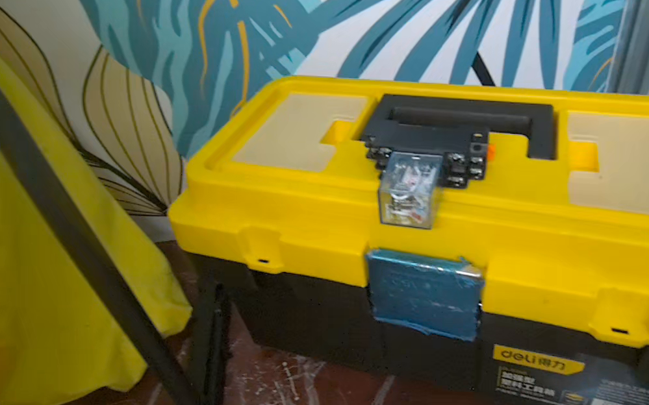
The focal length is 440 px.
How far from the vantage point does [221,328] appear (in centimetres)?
41.4

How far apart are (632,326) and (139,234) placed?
1.408ft

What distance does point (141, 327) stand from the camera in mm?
293

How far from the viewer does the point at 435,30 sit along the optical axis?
17.22 inches

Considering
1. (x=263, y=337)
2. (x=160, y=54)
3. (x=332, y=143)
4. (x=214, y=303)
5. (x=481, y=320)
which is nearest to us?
(x=481, y=320)

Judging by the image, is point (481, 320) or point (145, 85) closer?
point (481, 320)

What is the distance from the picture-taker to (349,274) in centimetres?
26.4

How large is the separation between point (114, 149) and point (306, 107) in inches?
10.92

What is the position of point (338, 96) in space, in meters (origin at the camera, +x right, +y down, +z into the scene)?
(0.013, -0.078, 0.349)

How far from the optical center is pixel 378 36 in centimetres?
44.3

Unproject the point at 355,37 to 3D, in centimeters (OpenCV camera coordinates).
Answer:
(3.4, -15.4, 44.5)

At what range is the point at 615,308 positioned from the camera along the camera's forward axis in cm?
20.1

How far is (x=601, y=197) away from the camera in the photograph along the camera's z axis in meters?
0.219

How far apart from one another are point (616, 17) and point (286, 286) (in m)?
0.416

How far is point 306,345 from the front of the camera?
0.368 meters

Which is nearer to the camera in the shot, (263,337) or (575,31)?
(263,337)

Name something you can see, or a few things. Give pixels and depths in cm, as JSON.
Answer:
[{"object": "yellow-lidded black plastic toolbox", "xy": [510, 247], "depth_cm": 21.9}]

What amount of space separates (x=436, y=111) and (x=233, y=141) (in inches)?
5.77
